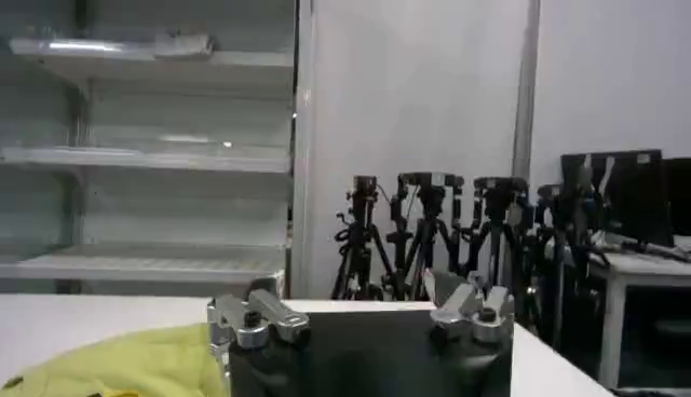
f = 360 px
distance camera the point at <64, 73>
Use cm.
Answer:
134 cm
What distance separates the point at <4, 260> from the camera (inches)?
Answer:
45 in
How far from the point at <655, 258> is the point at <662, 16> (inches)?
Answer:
52 in
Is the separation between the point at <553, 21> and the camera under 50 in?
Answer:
no
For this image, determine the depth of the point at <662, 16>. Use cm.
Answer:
183 cm
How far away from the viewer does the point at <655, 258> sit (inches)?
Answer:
55 in
